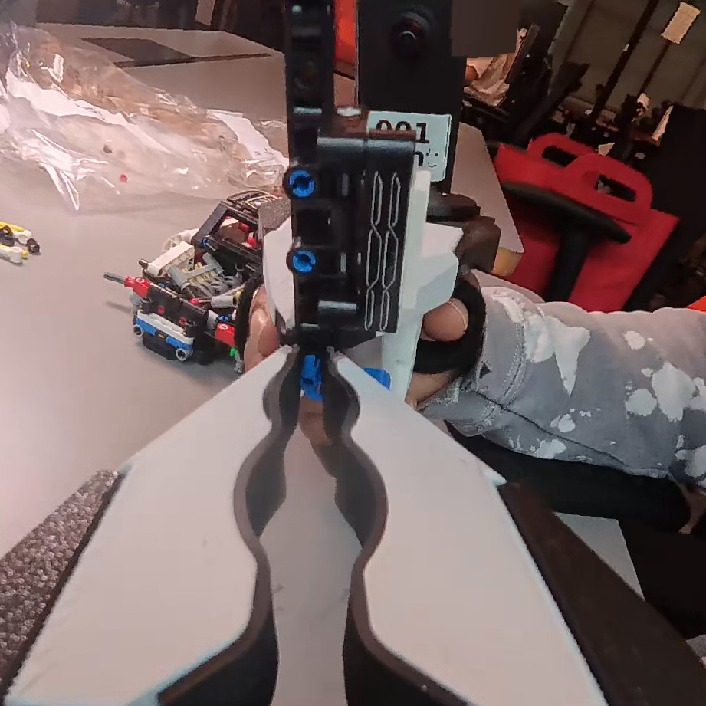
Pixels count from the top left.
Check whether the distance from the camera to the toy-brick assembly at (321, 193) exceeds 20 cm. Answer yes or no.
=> No.
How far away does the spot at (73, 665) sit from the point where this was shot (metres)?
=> 0.062 m from the camera.
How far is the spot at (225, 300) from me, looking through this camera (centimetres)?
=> About 38.3 cm.
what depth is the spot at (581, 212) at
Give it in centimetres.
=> Its depth is about 112.7 cm.
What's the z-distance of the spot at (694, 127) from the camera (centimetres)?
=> 148.2 cm or so.
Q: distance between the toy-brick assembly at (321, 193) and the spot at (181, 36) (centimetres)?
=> Looks like 143.0 cm.
